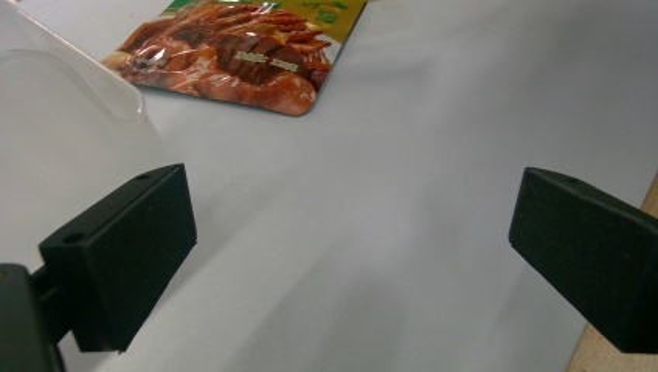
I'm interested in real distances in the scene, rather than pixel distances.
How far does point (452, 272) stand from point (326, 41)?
17.4cm

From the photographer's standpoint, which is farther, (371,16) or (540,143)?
(371,16)

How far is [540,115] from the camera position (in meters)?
0.184

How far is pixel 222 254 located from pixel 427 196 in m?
0.098

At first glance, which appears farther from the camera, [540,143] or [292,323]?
[540,143]

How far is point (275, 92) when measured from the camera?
0.667 ft

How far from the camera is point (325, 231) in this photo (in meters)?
0.152

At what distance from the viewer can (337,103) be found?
0.202 metres

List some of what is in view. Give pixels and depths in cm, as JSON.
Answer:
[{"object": "red packet", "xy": [233, 53], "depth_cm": 22.3}]

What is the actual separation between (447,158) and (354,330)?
0.097m

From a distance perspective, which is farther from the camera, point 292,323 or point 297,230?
point 297,230

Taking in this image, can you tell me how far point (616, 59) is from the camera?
20.6 cm

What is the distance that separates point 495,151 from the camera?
0.172 m

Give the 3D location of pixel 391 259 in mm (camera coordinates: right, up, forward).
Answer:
(27, -32, 142)

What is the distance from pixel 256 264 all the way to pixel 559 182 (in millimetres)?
114

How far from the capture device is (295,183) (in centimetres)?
17.0

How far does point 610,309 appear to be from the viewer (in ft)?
0.227

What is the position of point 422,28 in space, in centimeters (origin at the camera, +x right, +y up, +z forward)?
(6.9, 11.3, 24.1)
